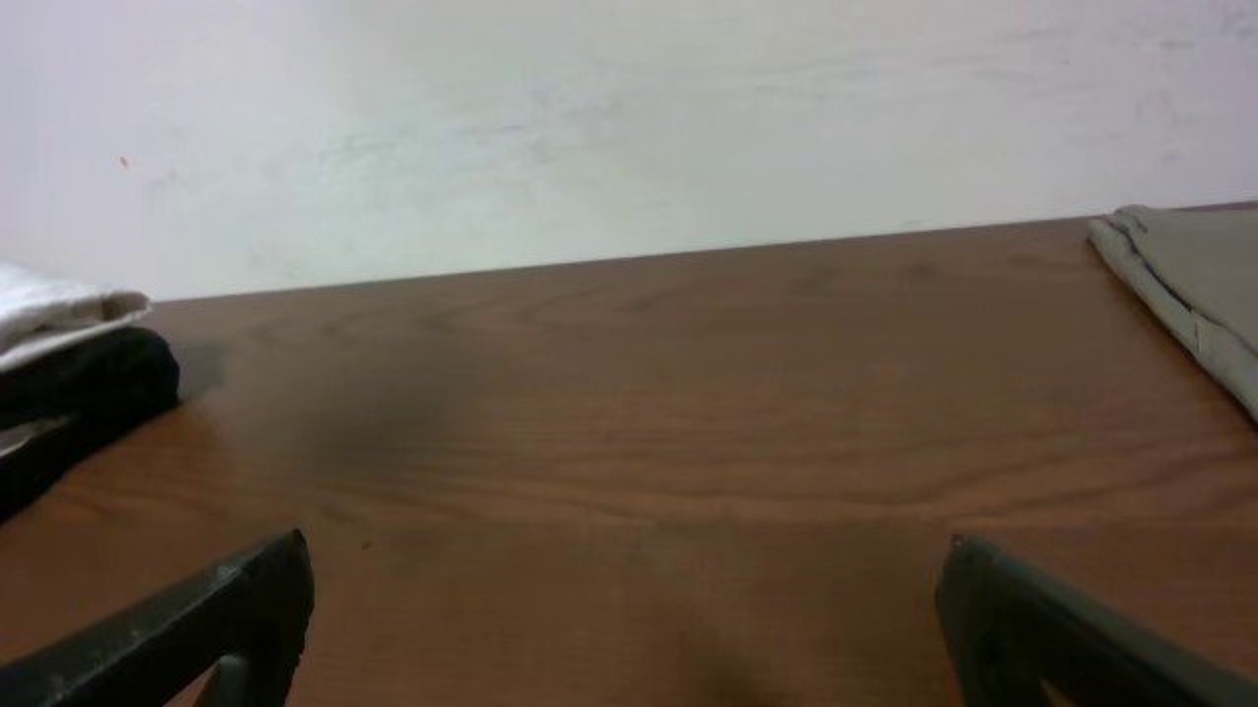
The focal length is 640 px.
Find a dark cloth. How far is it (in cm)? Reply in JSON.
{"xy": [103, 383], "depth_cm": 48.3}
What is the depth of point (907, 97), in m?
0.515
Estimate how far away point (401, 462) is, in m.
0.410
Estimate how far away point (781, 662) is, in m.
0.252
